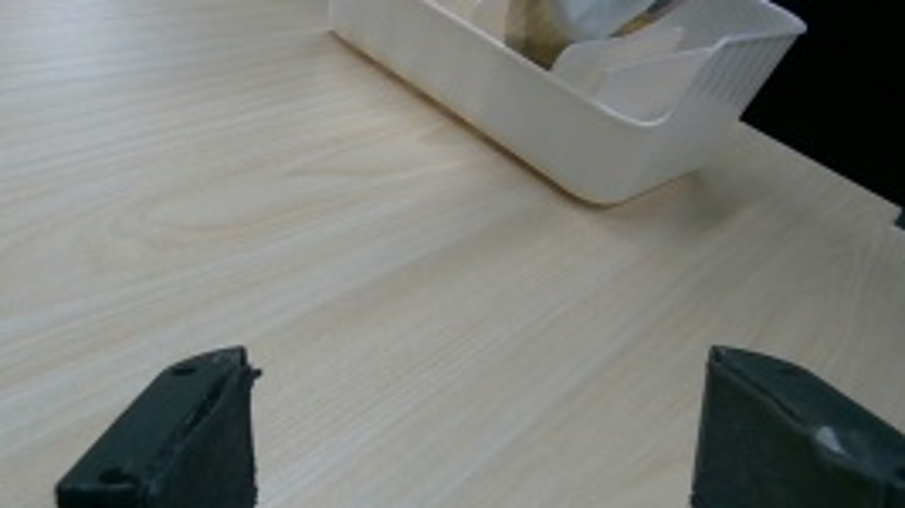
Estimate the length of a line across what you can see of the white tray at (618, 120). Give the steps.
Physical span: about 22.5 cm
Edge pixels: (337, 31), (744, 107)
Span in pixels = sqrt((744 - 337)^2 + (107 - 31)^2) = 414 px
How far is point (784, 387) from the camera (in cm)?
8.5
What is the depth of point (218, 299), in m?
0.248
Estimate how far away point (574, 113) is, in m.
0.336
